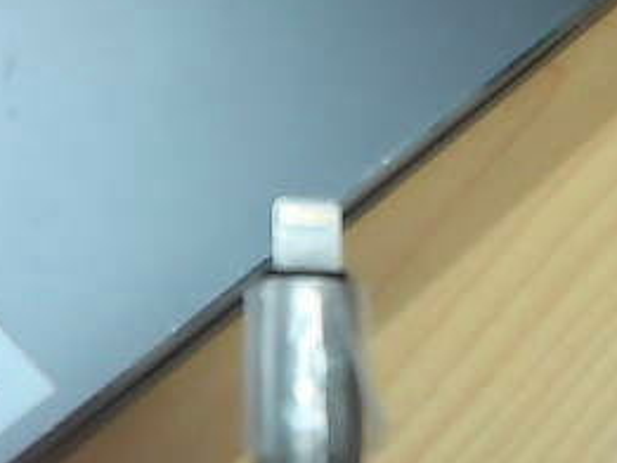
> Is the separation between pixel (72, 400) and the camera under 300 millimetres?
yes
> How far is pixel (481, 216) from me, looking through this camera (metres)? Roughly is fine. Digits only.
0.21
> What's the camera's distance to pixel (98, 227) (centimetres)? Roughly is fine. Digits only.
18
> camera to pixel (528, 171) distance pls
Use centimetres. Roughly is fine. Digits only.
22
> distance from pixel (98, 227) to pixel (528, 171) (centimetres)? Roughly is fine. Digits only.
9
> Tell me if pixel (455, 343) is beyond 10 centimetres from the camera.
yes
